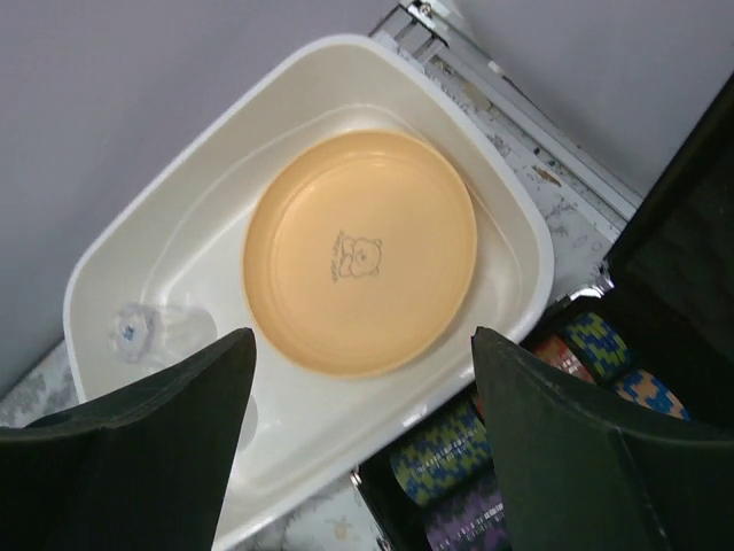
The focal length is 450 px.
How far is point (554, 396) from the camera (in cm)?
8.8
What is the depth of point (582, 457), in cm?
7.2
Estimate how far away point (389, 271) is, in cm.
36.2
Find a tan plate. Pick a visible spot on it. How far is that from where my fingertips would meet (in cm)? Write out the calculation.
Where the fingertips would meet: at (363, 338), depth ~ 14.9 cm
Tan plate: at (360, 255), depth ~ 37.4 cm
Ahead = object depth - fingertip depth = 37.4 - 14.9 = 22.5 cm
Right of the fingertips ~ -0.4 cm
Down from the fingertips ~ -4.0 cm
Distance = sqrt(ahead**2 + right**2 + down**2) = sqrt(22.5**2 + (-0.4)**2 + (-4.0)**2) = 22.9 cm
